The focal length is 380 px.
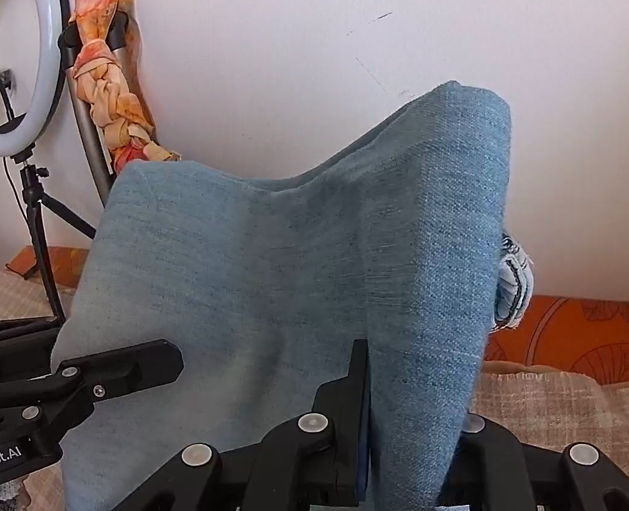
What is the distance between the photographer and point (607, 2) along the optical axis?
5.40 inches

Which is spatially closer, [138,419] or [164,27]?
[138,419]

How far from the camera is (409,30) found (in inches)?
8.03

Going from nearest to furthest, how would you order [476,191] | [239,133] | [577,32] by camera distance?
[476,191] < [577,32] < [239,133]

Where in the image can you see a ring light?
(7, 42)

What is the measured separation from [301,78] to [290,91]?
0.014 metres

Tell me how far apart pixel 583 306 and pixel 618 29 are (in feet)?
0.798

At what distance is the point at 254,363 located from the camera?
16.6cm

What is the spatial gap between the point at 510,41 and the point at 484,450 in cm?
22.9

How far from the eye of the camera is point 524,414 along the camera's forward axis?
8.29 inches

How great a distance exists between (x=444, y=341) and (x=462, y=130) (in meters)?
0.055

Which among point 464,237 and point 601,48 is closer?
point 464,237

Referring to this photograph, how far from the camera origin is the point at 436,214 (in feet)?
0.277

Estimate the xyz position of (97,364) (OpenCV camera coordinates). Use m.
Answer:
(-0.082, 0.040, 0.120)

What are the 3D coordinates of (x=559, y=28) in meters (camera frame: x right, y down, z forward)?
(0.144, -0.142, 0.164)

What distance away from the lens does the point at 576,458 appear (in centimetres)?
5.1

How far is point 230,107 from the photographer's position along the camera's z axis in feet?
0.938

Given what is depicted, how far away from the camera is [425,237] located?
0.083 metres
